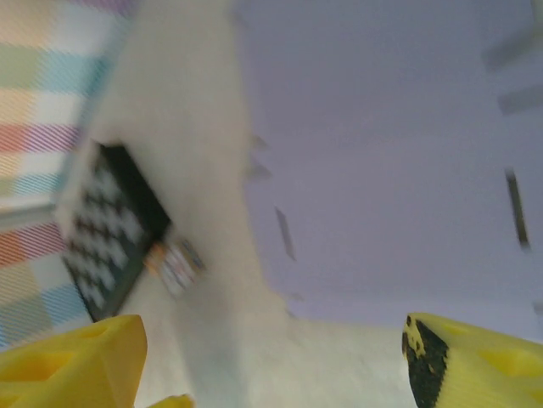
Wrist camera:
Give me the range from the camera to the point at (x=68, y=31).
482 mm
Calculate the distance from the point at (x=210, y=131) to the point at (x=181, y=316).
306 mm
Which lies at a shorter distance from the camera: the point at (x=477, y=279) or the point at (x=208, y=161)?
The point at (x=477, y=279)
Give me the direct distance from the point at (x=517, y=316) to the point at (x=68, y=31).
628 mm
